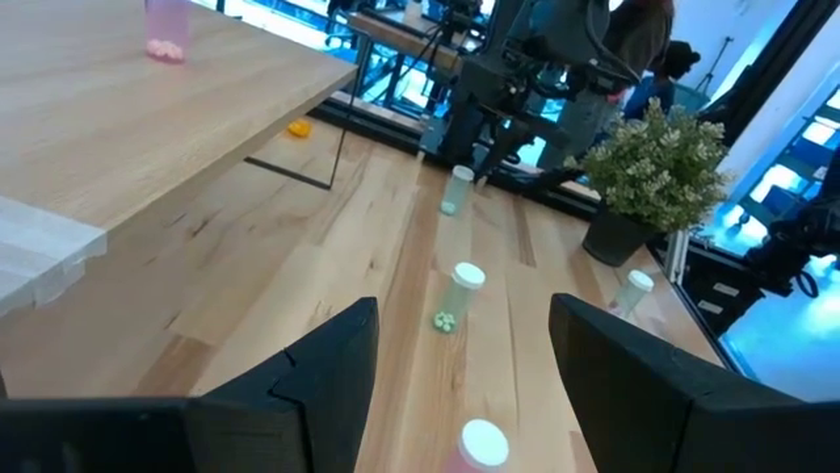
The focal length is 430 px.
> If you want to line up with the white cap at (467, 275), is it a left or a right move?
right
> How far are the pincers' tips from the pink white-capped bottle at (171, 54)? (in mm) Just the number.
269
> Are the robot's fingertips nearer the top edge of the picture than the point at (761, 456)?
yes
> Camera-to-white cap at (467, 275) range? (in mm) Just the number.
352
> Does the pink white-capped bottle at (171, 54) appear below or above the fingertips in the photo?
above
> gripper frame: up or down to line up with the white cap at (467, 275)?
down
